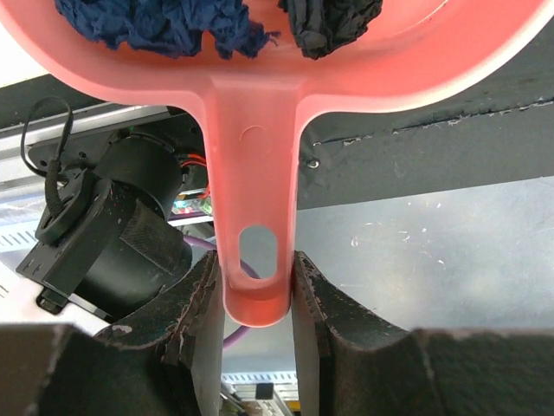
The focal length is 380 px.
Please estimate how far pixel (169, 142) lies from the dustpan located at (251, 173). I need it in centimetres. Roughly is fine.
Best guess: 19 cm.
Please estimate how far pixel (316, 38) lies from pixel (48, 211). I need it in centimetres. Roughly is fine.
Best guess: 18 cm.
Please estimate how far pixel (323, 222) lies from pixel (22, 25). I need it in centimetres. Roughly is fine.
Best guess: 28 cm.
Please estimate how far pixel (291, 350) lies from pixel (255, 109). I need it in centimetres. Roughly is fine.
Best guess: 48 cm.
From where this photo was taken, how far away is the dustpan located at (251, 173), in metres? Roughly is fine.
Roughly 0.11 m from the viewpoint.
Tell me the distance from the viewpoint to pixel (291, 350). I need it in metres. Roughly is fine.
It's about 0.52 m away.
